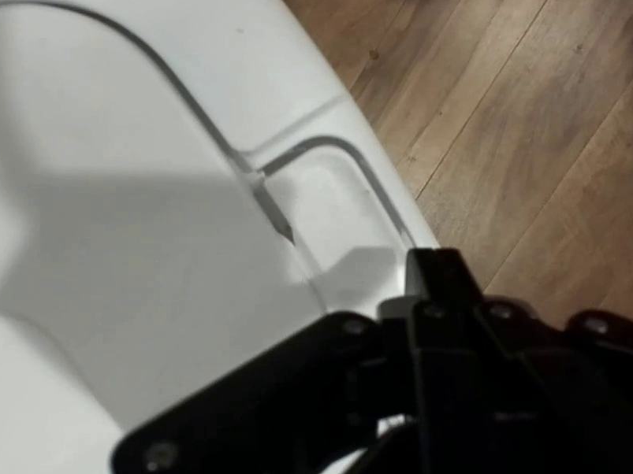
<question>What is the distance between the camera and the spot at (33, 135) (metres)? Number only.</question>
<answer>0.183</answer>
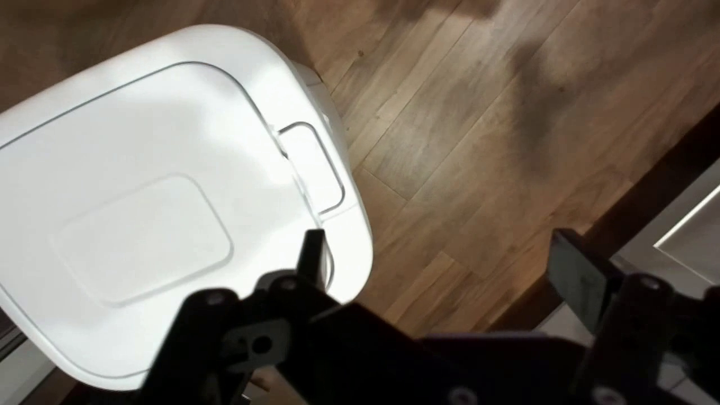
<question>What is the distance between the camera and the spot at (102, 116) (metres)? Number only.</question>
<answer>0.359</answer>
